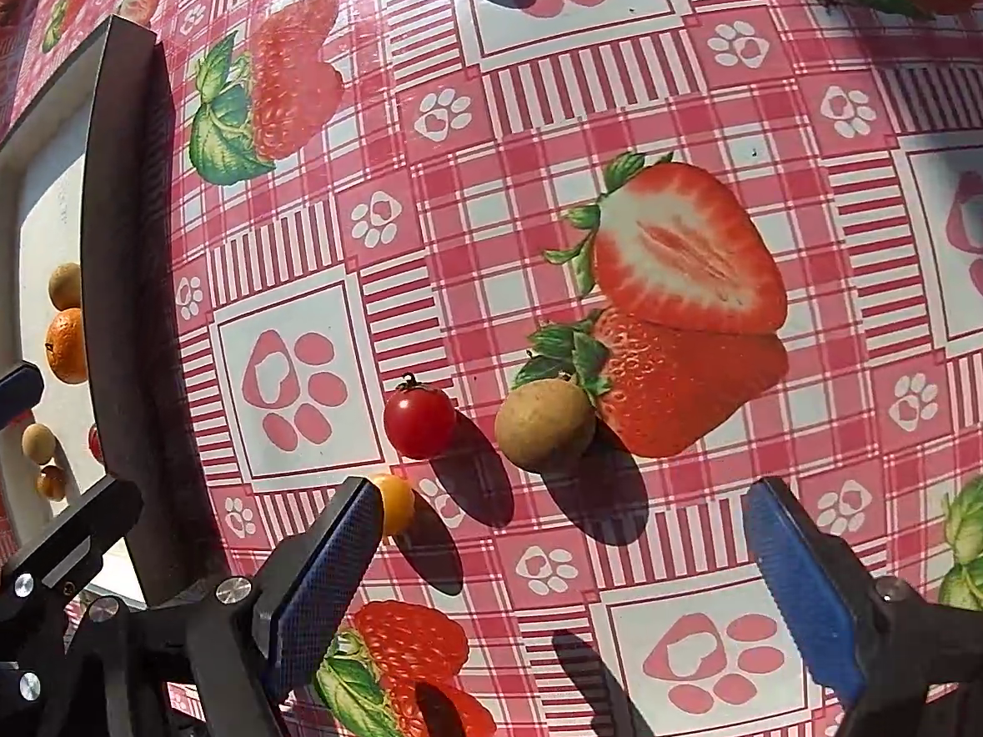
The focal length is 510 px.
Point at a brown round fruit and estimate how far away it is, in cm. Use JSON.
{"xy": [544, 433], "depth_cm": 13.0}
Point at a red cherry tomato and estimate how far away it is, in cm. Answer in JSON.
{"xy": [419, 422], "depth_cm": 13.7}
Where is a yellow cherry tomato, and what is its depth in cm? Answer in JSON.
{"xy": [395, 503], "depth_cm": 14.8}
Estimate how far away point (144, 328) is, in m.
0.18
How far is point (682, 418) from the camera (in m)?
0.14
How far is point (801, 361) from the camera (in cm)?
13.8
